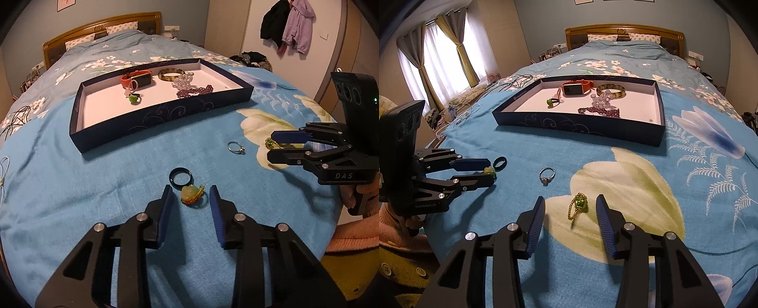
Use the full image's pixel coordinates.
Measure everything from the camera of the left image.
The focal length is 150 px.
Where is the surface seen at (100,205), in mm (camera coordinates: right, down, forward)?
(-84, 48, 110)

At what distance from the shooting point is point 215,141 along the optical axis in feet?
0.577

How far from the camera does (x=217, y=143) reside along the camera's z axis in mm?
174

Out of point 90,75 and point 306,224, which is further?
point 90,75

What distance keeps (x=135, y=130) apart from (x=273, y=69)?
72.15 inches

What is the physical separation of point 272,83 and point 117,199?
454 millimetres

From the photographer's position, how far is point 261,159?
0.165 meters

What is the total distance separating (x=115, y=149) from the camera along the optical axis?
0.504 feet

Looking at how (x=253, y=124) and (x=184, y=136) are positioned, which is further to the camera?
(x=253, y=124)

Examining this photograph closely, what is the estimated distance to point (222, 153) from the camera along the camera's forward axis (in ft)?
0.544

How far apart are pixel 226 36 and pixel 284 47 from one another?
1.007 m

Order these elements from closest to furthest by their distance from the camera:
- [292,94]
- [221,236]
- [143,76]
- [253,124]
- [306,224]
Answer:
[221,236], [306,224], [253,124], [143,76], [292,94]

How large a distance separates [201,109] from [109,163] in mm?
146

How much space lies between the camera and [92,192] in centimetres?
11.7

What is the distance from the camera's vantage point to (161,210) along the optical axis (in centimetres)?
8.7

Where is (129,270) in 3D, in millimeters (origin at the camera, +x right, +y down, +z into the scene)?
(-25, 47, 41)

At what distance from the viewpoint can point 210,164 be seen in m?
0.154
